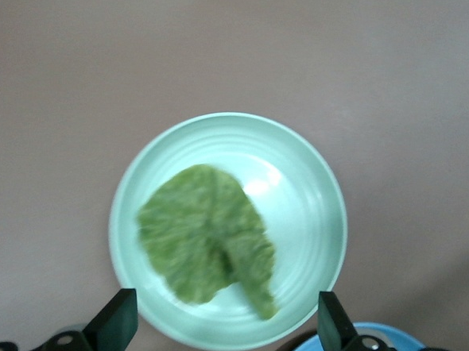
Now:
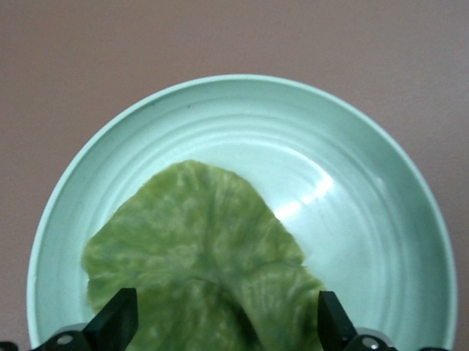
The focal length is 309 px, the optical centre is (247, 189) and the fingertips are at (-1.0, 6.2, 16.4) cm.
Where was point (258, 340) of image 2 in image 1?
[234, 271]
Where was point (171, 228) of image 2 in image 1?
[189, 203]
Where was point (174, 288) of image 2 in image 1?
[189, 238]
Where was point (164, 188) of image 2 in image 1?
[186, 179]
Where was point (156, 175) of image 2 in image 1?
[182, 170]
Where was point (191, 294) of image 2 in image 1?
[199, 242]
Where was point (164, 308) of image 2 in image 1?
[183, 248]
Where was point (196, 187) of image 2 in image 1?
[206, 181]
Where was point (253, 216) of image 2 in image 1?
[239, 202]
